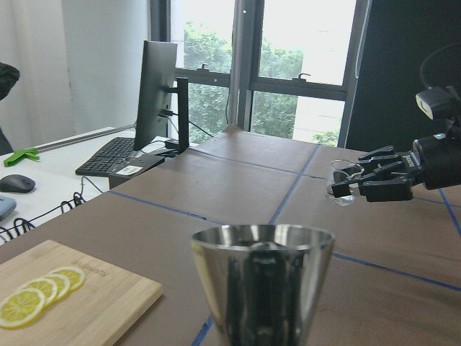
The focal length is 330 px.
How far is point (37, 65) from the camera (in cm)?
227.2
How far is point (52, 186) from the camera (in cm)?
105.9
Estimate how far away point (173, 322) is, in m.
0.459
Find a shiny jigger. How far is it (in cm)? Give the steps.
Pixel: (242, 277)
Edges: (203, 285), (320, 285)
Span in pixels = 320 − 203 = 117 px
Real span ≈ 8.4 cm
Distance from the camera = focal length × real span / span in pixels = 330 × 8.4 / 117 = 23.7 cm
